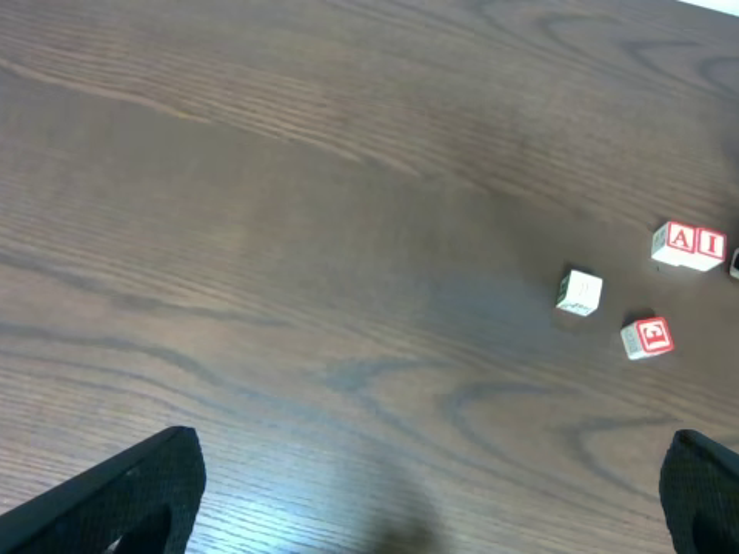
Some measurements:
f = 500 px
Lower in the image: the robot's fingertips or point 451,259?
The robot's fingertips
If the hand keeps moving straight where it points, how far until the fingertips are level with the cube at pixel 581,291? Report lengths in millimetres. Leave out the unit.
331
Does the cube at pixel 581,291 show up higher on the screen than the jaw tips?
Yep
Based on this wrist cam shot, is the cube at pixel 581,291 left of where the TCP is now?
Nope
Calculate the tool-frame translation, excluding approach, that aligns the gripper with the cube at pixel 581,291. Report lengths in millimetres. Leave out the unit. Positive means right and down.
138, 139
